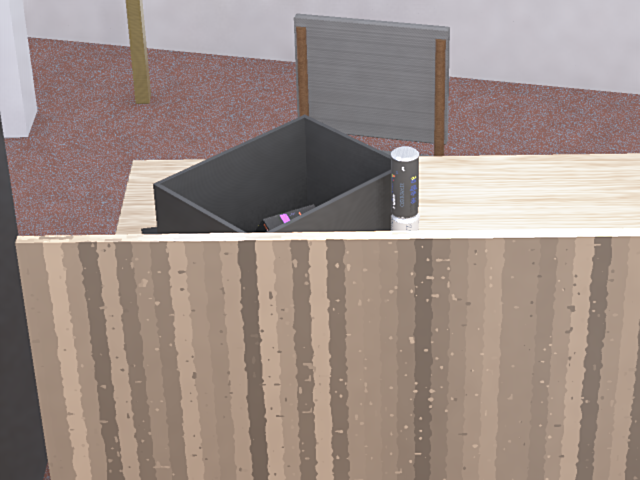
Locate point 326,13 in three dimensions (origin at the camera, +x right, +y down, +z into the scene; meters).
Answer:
(0.024, -0.825, 5.867)

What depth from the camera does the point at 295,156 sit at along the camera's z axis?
3358 millimetres

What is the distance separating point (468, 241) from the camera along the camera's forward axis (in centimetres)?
245.8

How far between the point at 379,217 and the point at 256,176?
29.8cm

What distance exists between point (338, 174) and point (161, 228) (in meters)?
0.40

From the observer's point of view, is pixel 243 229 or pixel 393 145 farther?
pixel 393 145

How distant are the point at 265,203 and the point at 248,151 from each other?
5.64 inches

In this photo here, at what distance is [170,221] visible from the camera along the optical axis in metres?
3.12

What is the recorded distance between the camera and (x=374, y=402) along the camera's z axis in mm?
2626

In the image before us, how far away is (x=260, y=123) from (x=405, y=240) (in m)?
3.19

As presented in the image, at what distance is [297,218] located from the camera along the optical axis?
2993 millimetres

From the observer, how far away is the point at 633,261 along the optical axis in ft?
8.11

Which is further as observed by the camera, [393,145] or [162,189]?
[393,145]

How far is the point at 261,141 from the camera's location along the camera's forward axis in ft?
10.73

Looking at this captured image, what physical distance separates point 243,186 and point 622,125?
8.363 ft

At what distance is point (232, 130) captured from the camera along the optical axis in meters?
5.56

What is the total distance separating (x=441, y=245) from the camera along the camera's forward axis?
2.46 metres

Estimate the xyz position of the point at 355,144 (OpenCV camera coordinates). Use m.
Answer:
(0.071, -0.192, 3.240)

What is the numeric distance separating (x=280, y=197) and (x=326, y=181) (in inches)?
4.04

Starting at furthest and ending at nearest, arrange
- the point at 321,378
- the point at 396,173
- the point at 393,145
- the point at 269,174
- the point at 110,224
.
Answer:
the point at 393,145 > the point at 110,224 > the point at 269,174 > the point at 396,173 > the point at 321,378

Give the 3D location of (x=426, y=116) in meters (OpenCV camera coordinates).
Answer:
(0.288, -0.334, 4.357)

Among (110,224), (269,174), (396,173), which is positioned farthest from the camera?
(110,224)

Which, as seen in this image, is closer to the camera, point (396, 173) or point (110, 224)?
point (396, 173)
